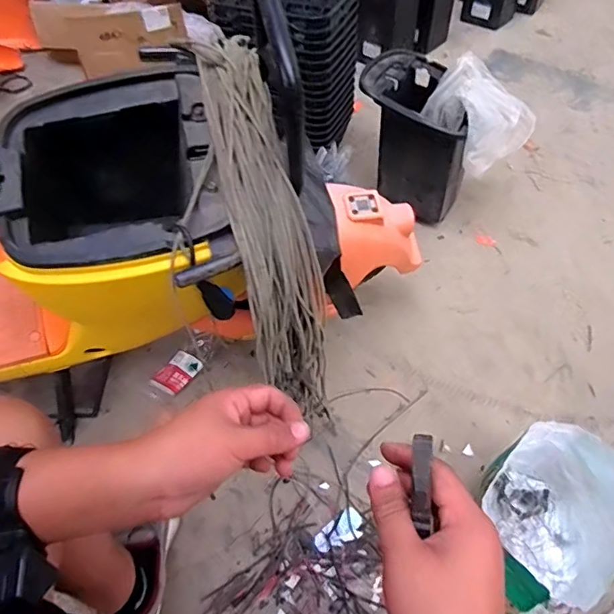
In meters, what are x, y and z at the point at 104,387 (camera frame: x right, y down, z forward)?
(-0.436, 0.174, 1.074)

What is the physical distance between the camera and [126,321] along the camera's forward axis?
2.473 feet

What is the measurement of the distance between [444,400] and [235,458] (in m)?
0.770

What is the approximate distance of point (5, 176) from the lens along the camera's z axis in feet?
1.890

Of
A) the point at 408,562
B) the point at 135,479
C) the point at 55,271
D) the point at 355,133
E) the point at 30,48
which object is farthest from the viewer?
the point at 30,48

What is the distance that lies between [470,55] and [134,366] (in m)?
1.053

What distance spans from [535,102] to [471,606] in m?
1.915

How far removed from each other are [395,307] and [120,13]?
3.840 feet

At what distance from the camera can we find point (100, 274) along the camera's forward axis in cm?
57.2

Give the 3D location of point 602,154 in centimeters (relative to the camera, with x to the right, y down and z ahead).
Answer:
(93.1, -48.1, 156.9)

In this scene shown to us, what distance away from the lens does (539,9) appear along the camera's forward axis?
224.1 centimetres

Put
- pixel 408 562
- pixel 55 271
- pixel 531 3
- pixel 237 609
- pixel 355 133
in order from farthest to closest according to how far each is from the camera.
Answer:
pixel 531 3 > pixel 355 133 > pixel 237 609 > pixel 55 271 > pixel 408 562

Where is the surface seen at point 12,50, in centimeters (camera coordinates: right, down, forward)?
(-113.0, -98.4, 190.9)

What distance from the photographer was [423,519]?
1.009 feet

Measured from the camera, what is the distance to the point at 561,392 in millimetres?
1041

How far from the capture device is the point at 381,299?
117.1 centimetres

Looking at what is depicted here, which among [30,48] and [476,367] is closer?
[476,367]

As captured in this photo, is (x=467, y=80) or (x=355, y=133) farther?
(x=355, y=133)

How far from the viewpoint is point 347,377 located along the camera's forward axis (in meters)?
1.090

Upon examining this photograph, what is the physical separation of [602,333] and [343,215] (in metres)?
0.708

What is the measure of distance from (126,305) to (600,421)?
3.040 feet

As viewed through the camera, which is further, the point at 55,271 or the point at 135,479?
the point at 55,271

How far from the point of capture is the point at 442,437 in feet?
3.239
